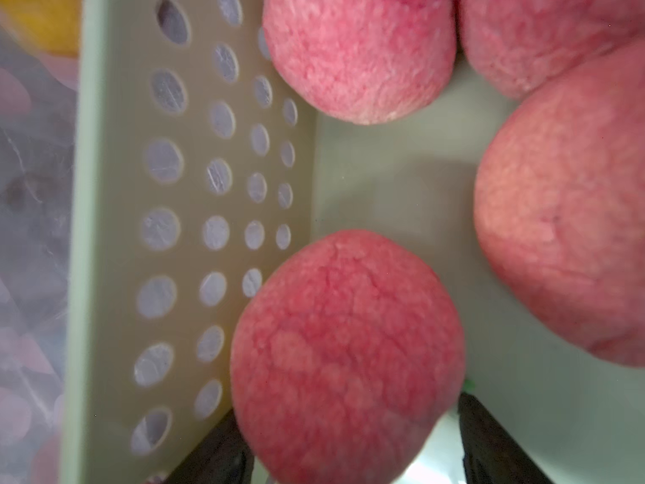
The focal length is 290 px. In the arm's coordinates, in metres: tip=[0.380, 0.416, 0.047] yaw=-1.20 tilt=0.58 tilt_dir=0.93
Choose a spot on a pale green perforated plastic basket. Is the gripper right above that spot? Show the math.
Pale green perforated plastic basket: pixel (179, 211)
Where the gripper would land: (359, 412)
Offset right in the image ~ -0.035 m
Offset up in the image ~ 0.059 m
Image right, in the arm's axes = (cos(yaw), sin(yaw)) = (cos(-1.20), sin(-1.20)) = (0.362, -0.932)
Image up, in the arm's axes = (-sin(yaw), cos(yaw)) = (0.932, 0.362)
Move = offset right * image right + offset up * image up = -0.035 * (0.362, -0.932) + 0.059 * (0.932, 0.362) = (0.042, 0.054) m
Goal = tip + move = (0.380, 0.416) + (0.042, 0.054) = (0.422, 0.470) m
Length of the move = sqrt(0.042**2 + 0.054**2) = 0.068 m
Lined up (within 0.02 m)? 0.068 >= 0.02, so no
